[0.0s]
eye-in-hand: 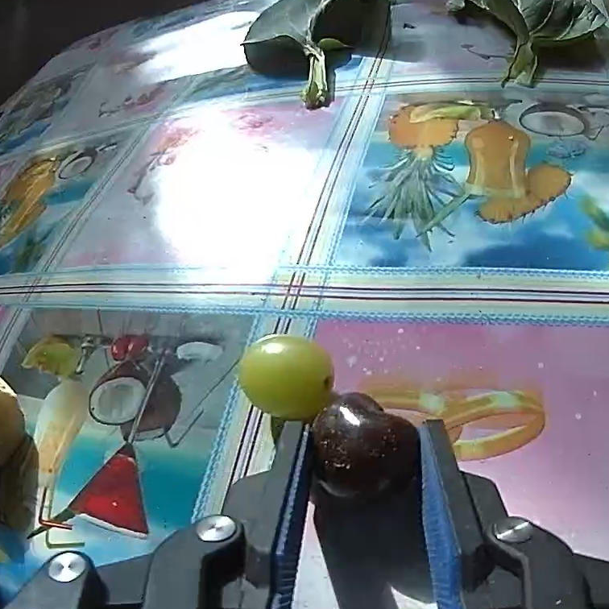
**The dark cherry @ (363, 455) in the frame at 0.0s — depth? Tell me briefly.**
The range from the camera to the dark cherry @ (363, 455) in the frame at 0.0s is 106mm.

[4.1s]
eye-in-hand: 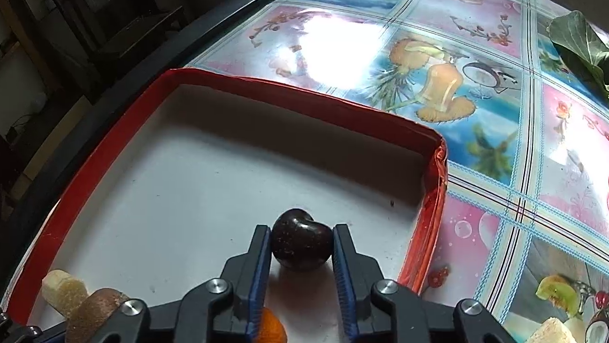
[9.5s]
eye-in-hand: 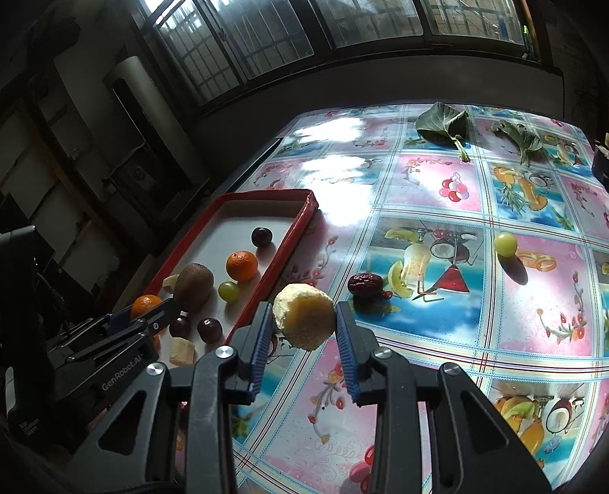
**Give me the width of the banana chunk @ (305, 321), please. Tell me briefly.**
Edge to edge, the banana chunk @ (305, 321) spans 34mm.

